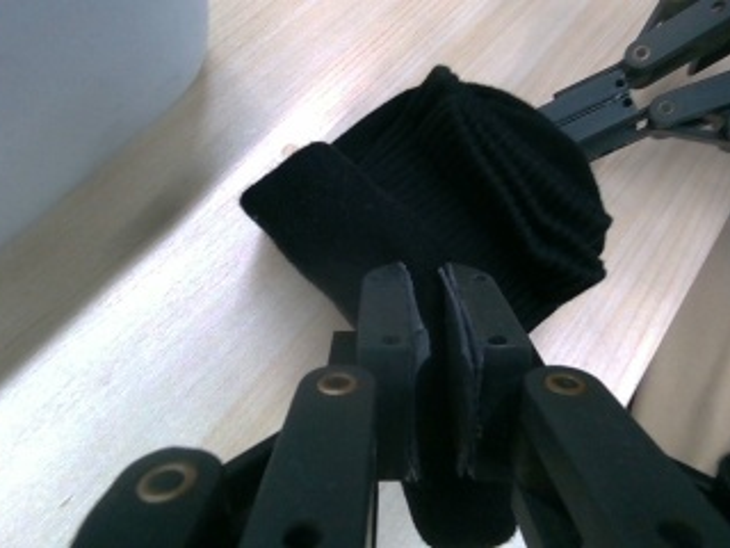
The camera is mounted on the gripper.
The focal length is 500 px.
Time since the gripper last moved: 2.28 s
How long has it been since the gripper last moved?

It has been 2.28 seconds since the gripper last moved.

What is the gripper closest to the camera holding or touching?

a black knitted fabric item

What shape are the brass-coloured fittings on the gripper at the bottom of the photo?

round, like rings

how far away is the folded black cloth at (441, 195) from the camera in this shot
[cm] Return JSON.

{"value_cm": 15.0}

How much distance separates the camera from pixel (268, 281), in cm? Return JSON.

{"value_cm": 15.9}

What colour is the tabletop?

light wood, pale beige

